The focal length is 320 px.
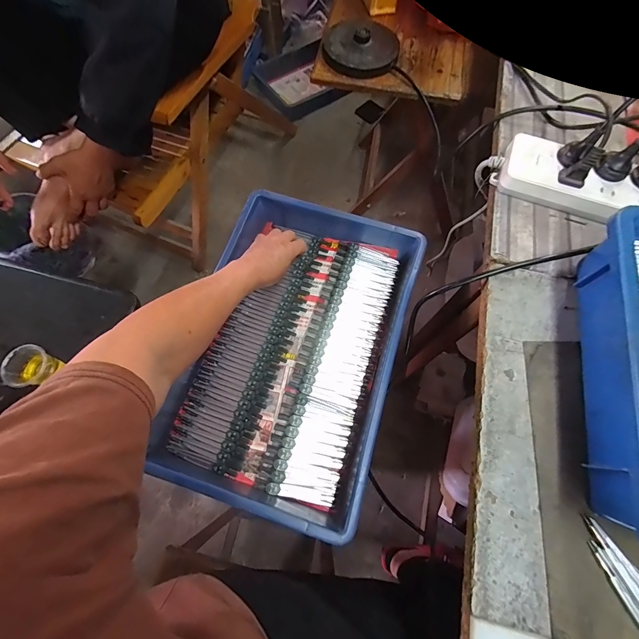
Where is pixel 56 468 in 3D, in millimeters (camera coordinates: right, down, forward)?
(-135, 77, 166)

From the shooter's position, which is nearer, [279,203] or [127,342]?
[127,342]

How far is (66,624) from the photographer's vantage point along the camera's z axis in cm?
13.8

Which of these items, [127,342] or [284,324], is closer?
[127,342]

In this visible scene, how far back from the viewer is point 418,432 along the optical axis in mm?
846

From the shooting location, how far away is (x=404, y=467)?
0.860 meters

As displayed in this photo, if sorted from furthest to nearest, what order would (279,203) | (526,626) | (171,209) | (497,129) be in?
(171,209) → (279,203) → (497,129) → (526,626)

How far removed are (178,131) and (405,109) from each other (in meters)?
0.718

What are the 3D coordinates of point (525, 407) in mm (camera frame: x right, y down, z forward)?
(200, 85, 313)

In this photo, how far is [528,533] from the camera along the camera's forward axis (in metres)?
0.276

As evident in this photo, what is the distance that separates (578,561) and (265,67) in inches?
64.55

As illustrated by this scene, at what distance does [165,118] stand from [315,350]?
1.705ft

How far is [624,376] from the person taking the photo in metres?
0.260

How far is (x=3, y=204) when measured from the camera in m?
0.653

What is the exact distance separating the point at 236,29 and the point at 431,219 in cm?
74.8

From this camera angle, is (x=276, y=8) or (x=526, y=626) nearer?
(x=526, y=626)

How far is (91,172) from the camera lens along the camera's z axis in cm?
63.9

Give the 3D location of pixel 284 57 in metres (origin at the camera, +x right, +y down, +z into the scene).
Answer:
(-0.141, -1.052, 1.293)

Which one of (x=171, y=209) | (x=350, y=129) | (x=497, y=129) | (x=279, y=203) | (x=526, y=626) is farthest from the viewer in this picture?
(x=350, y=129)

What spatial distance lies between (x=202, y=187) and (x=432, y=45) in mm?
616

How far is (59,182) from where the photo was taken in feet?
2.136

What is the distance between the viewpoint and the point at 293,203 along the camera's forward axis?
1.728ft

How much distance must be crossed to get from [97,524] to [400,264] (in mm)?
491
